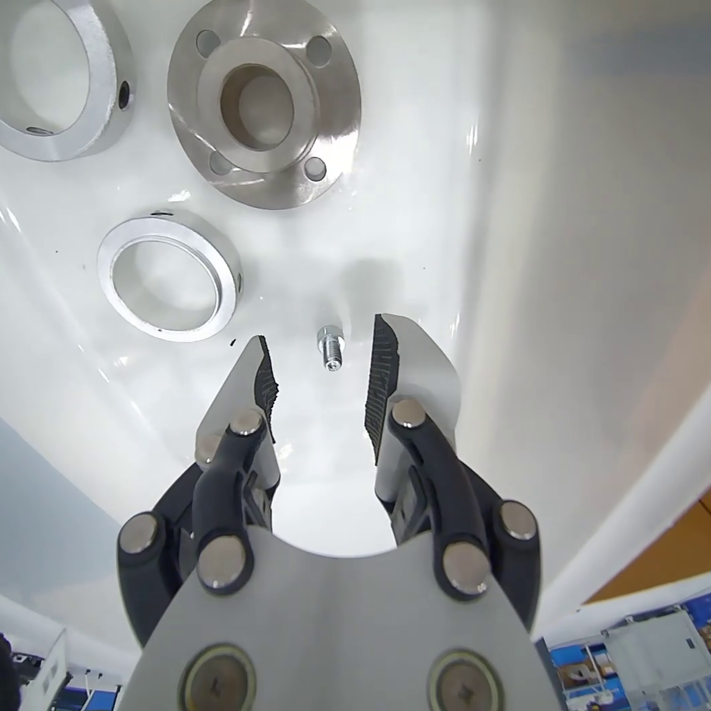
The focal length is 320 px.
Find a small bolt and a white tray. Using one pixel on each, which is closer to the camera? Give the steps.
Small bolt: pixel (327, 349), depth: about 13.9 cm
White tray: pixel (674, 464), depth: about 5.6 cm
Depths: 5.6 < 13.9
Closer to the camera: white tray
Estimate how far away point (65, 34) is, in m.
0.08
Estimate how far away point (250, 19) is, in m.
0.08
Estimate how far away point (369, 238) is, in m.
0.12
